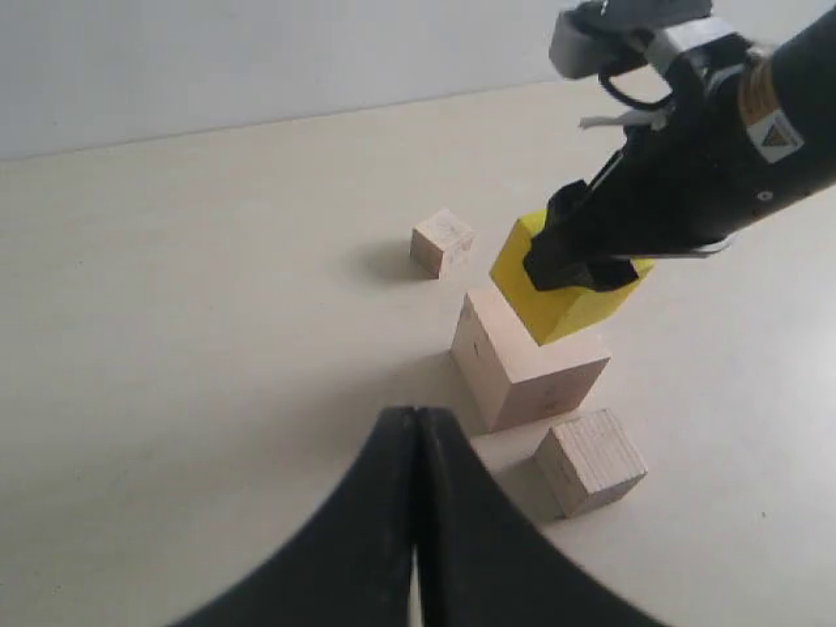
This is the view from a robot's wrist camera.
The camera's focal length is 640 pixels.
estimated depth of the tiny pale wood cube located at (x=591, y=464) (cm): 42
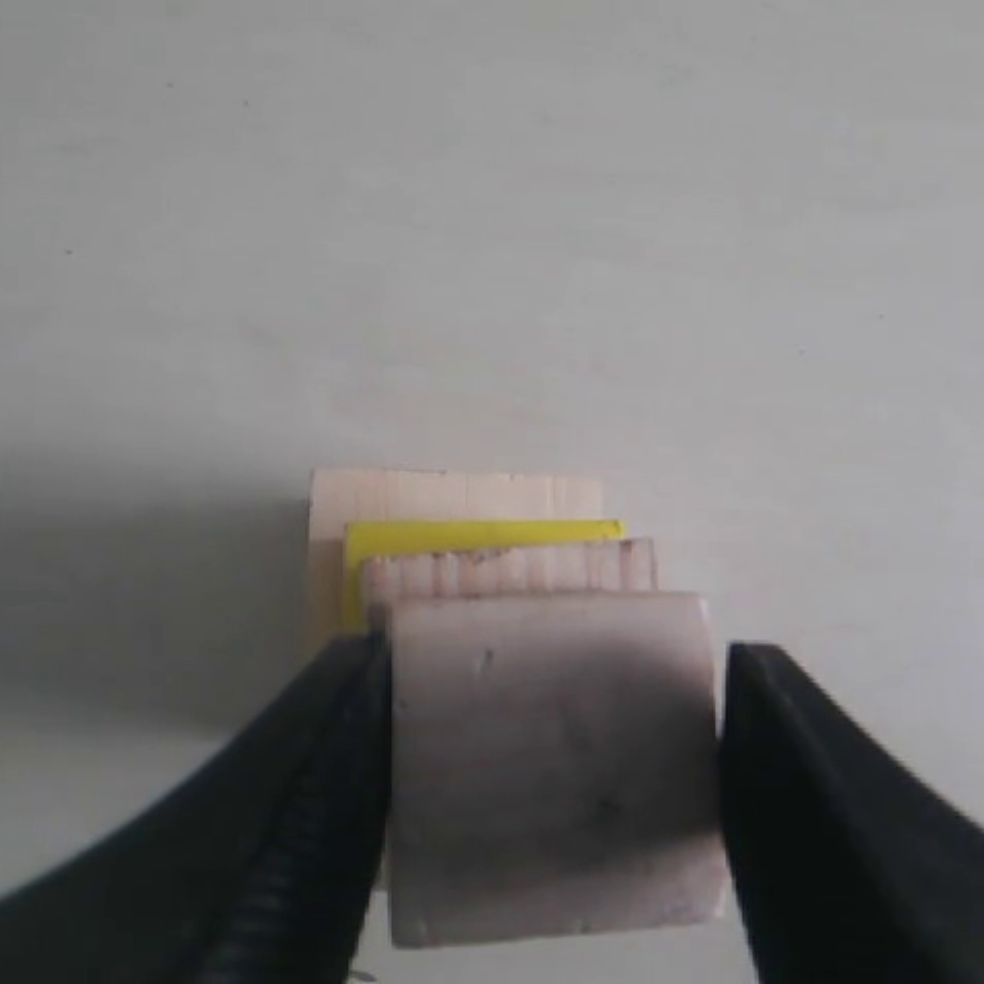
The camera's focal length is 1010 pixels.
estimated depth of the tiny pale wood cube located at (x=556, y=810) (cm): 12
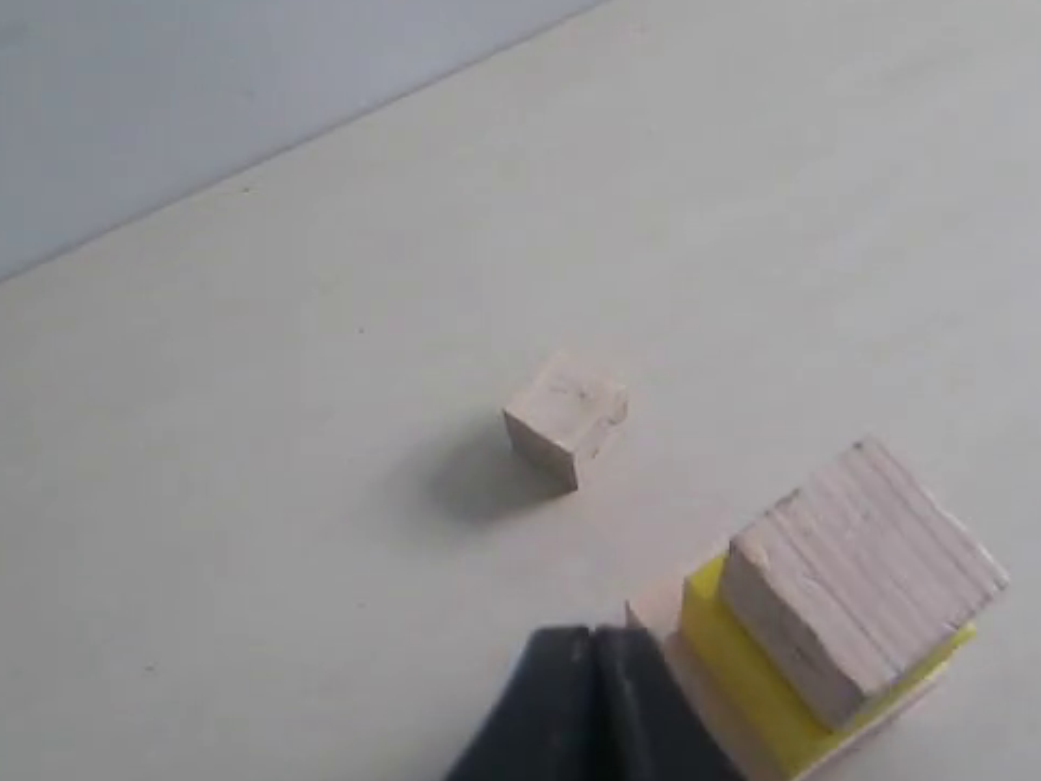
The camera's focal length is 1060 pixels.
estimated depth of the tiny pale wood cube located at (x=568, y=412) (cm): 46
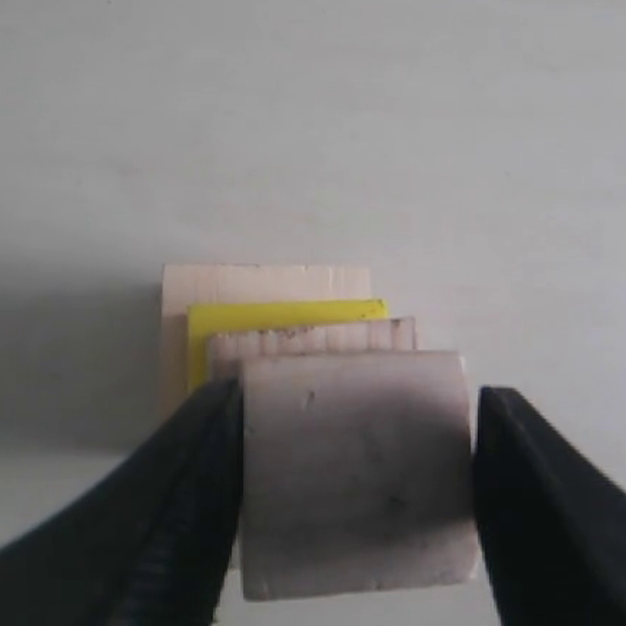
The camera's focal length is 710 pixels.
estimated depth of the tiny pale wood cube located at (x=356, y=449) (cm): 10
